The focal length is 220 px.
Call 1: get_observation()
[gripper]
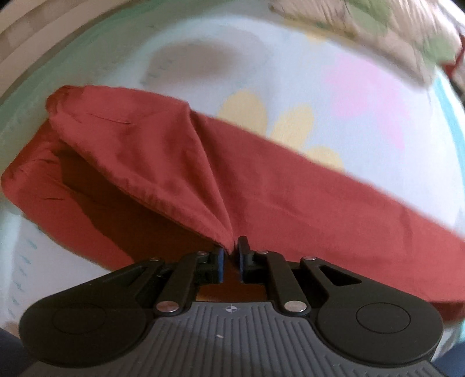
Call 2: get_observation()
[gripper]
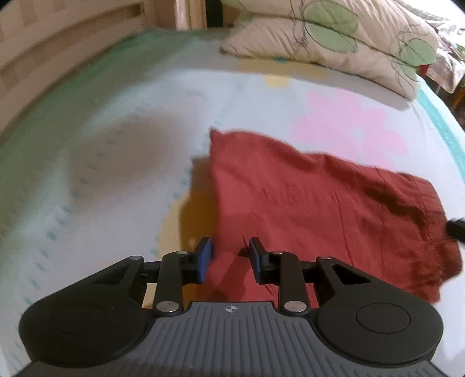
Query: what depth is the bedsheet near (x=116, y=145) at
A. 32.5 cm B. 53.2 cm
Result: A
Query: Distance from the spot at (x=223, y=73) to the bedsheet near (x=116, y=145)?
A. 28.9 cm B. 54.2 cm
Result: A
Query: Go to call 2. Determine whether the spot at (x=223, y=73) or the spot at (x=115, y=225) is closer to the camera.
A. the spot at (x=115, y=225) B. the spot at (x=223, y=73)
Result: A
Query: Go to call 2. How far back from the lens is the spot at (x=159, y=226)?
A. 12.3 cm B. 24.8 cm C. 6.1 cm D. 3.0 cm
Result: B
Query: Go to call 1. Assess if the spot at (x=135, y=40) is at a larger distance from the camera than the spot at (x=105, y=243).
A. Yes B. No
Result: A
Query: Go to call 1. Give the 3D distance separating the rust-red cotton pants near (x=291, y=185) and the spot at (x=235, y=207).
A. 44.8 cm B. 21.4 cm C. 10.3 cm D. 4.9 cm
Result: D
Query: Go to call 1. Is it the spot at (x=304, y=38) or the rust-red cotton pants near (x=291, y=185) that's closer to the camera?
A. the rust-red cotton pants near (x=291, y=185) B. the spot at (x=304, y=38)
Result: A
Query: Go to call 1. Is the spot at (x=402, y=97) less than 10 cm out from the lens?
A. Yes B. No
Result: B
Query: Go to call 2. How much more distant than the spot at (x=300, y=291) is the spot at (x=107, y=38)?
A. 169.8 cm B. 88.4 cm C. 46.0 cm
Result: C
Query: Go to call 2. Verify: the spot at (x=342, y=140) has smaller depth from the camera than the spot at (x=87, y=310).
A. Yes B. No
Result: B
